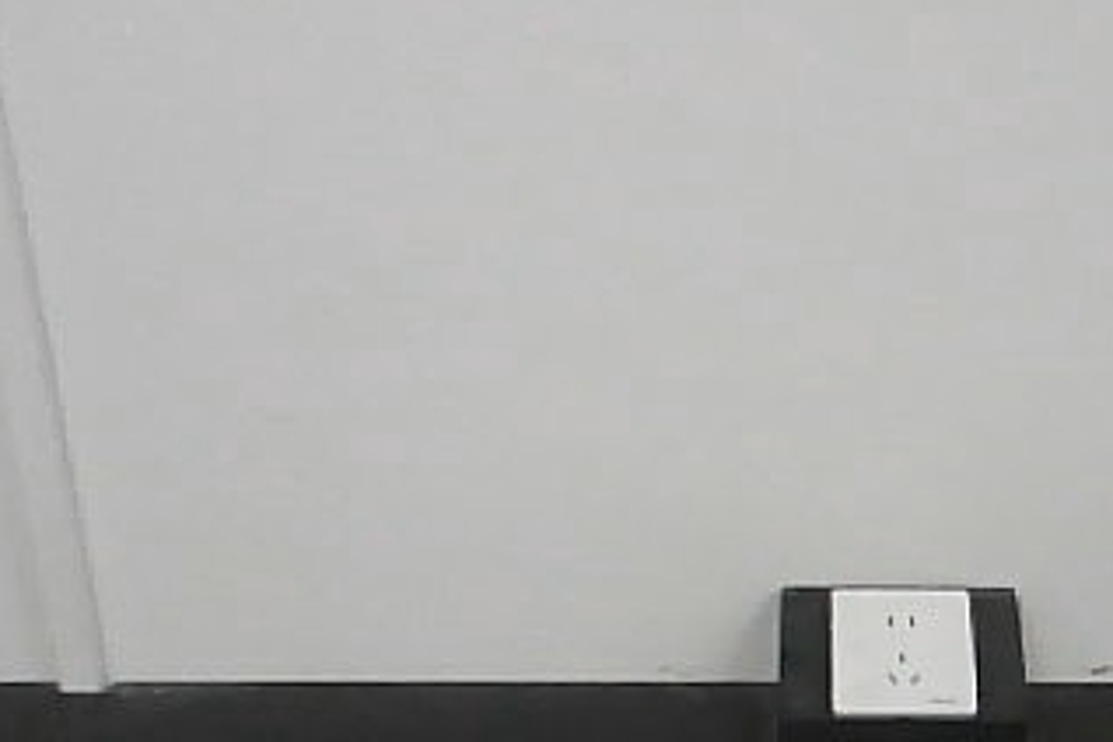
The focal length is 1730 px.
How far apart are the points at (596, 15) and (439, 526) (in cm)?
31.3
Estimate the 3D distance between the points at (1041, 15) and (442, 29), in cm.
32.1
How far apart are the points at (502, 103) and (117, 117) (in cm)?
21.5
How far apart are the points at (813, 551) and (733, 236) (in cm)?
19.9
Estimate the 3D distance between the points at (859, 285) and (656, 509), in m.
0.183
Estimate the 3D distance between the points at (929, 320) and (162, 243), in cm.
43.9
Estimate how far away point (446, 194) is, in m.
0.962
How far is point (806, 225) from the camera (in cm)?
97.3
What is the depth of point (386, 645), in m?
1.083
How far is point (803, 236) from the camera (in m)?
0.977
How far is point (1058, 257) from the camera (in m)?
0.981
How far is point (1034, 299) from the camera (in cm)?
99.0
